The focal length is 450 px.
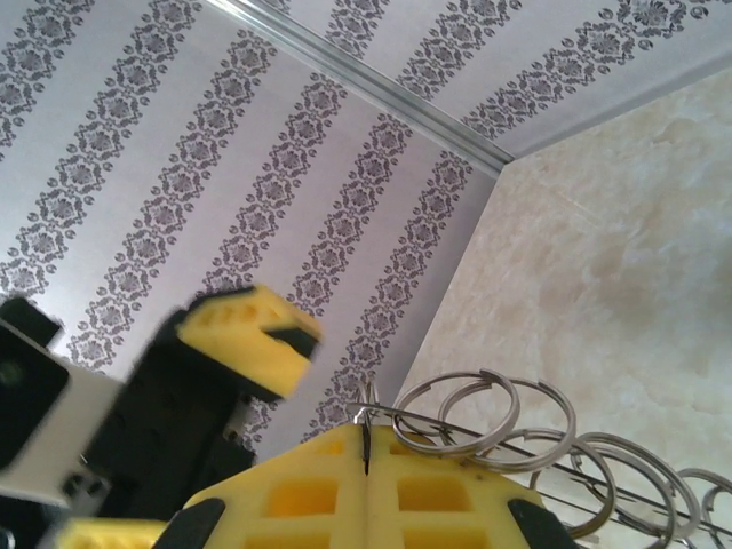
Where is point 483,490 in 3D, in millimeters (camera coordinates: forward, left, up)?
(66, -17, -31)

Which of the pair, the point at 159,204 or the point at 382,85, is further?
the point at 382,85

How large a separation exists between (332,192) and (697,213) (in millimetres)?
544

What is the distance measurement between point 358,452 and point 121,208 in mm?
754

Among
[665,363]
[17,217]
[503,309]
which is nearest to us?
[665,363]

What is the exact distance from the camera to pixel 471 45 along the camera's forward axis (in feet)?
1.98

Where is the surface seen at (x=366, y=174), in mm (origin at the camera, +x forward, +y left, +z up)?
(800, -1, 186)

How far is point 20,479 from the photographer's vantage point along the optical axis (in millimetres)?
156

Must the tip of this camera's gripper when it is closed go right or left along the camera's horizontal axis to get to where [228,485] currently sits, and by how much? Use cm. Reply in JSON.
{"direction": "left", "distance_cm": 2.2}

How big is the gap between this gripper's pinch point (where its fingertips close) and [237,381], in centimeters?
12.9

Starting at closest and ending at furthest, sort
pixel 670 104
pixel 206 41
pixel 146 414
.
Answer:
1. pixel 146 414
2. pixel 670 104
3. pixel 206 41

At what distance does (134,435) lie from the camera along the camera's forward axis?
17.8cm

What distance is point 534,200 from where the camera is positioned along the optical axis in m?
0.64

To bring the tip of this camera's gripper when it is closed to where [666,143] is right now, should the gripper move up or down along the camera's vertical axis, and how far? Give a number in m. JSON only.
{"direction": "up", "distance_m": 0.169}

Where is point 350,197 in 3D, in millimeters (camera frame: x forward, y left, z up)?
(794, 28, 144)

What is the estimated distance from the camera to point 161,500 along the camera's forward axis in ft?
0.58

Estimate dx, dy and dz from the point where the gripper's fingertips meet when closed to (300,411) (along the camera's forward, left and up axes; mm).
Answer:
(683, 115, -192)

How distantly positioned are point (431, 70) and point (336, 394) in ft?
1.82

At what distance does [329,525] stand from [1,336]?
158mm

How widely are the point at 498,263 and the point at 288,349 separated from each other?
523 mm

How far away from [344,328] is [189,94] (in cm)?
46.7

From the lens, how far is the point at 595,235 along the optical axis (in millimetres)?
475

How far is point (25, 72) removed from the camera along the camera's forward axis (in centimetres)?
67.4

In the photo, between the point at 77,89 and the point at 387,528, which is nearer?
the point at 387,528

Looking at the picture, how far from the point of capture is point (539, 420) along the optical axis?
42.4 centimetres

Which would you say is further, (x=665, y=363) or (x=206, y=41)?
(x=206, y=41)

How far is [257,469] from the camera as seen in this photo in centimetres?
7.3
